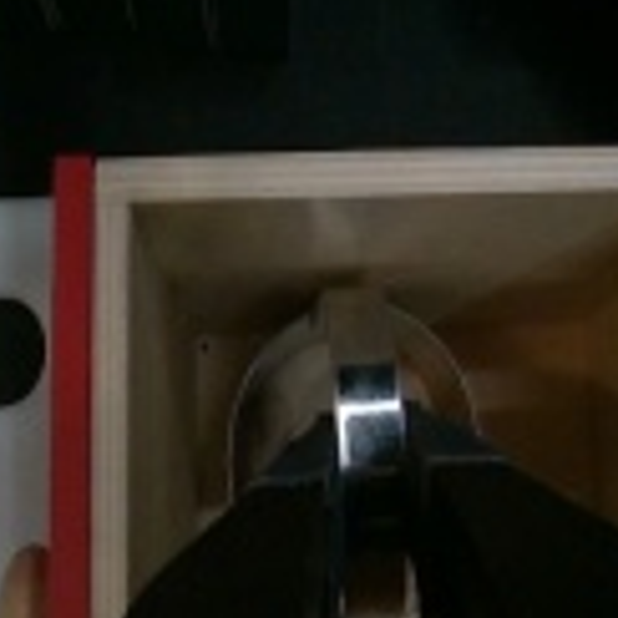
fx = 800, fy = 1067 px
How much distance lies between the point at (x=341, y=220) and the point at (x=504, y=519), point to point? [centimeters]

Roughly 5.4 centimeters in a straight line.

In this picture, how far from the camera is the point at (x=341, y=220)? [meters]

0.136 meters, roughly.

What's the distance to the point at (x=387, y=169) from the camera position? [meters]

About 0.128 meters.

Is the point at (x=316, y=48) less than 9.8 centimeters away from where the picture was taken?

no

